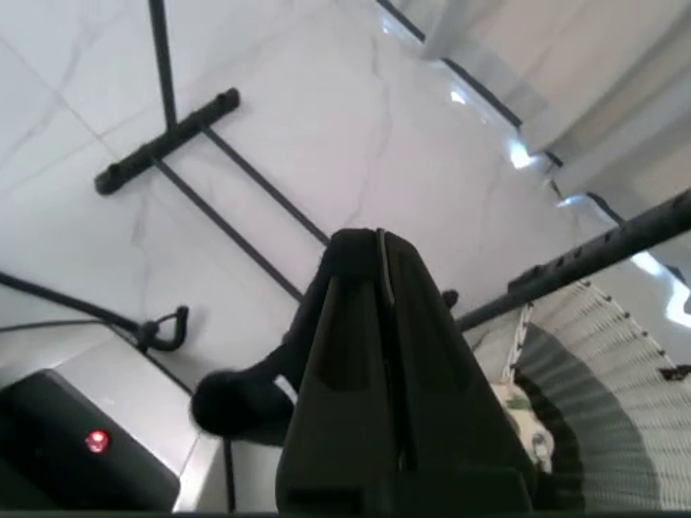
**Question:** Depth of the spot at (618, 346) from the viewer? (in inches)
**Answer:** 28.5 inches.

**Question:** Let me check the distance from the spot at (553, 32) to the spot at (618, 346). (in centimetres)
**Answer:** 82.7 centimetres.

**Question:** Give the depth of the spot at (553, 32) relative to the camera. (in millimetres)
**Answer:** 1158 millimetres.

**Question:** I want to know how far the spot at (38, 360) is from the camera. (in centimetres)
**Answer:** 63.7 centimetres.

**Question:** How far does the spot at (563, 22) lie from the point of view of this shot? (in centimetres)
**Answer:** 112.8 centimetres.

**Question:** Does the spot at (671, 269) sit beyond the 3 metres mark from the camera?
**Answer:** No.

